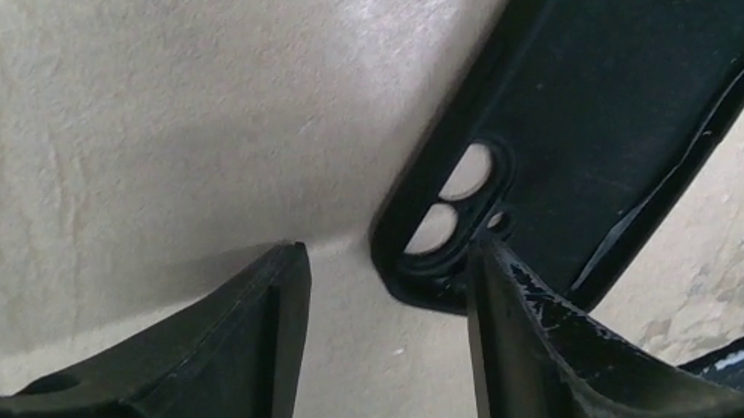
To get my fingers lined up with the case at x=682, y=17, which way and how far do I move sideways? 7 centimetres to the right, more or less.
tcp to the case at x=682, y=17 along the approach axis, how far About 5 centimetres along the axis.
